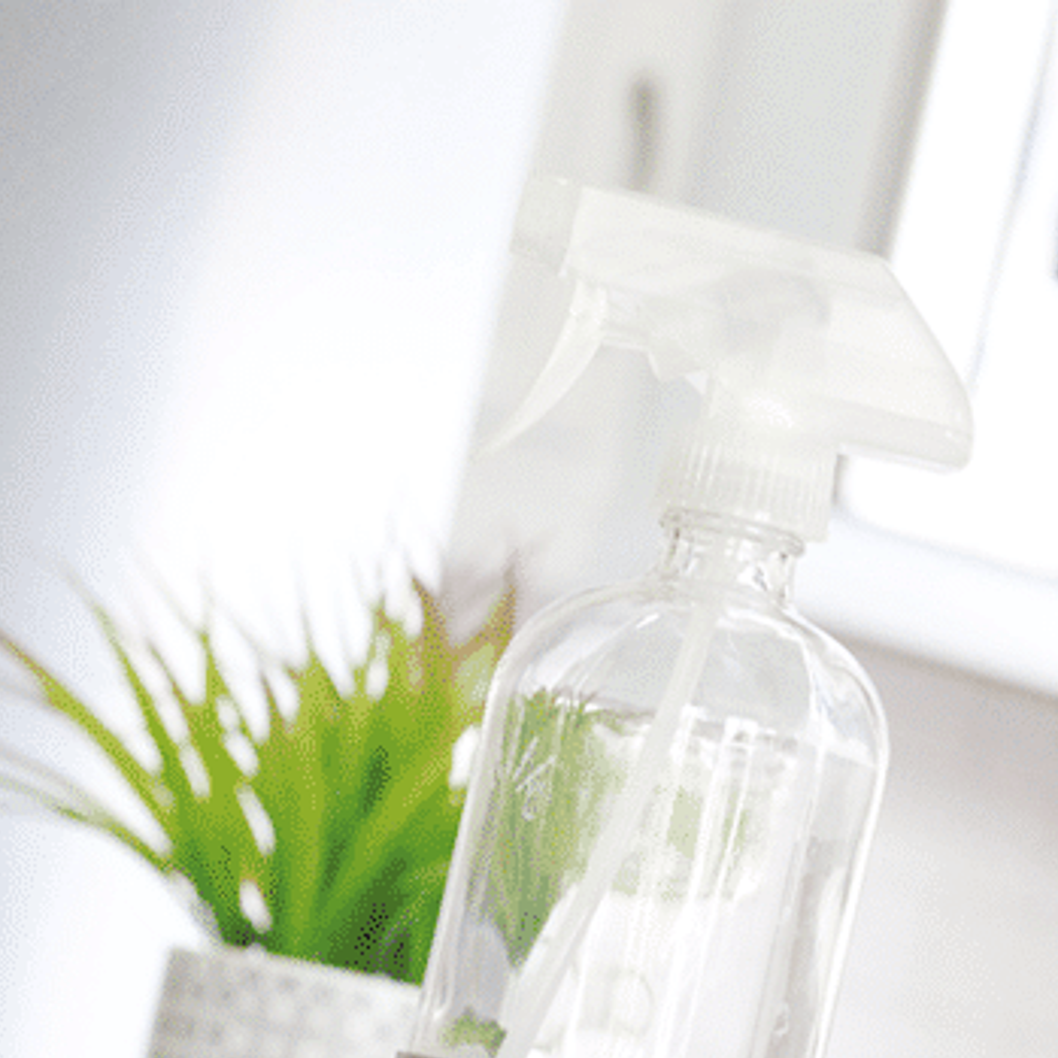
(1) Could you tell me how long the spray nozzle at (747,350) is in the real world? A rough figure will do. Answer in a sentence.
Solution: Lengthwise, the spray nozzle at (747,350) comes in at around 92mm.
